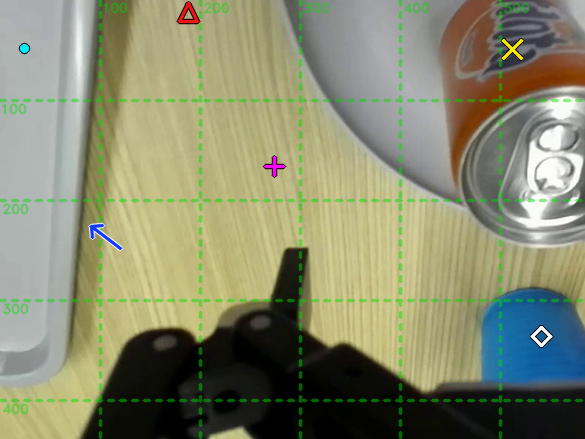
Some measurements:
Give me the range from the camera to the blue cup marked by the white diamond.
0.272 m
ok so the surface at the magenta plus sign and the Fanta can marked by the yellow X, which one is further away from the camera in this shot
the surface at the magenta plus sign
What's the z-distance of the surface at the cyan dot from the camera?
0.268 m
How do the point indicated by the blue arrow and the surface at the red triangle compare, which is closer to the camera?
the surface at the red triangle
